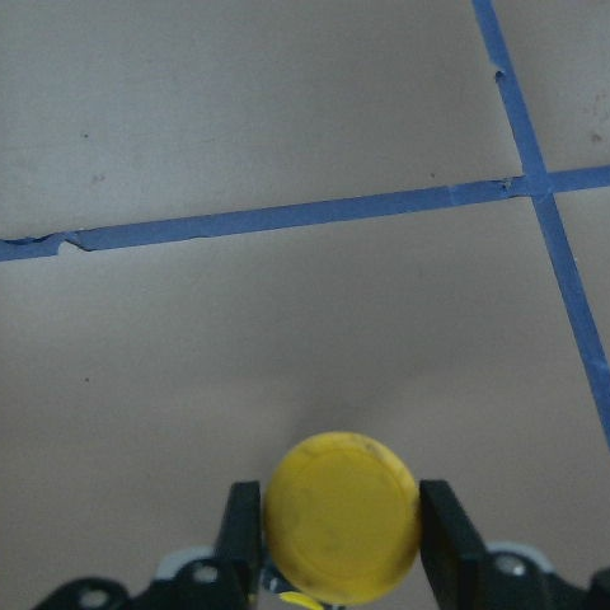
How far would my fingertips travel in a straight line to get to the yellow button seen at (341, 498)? My estimate: 2.2 cm.
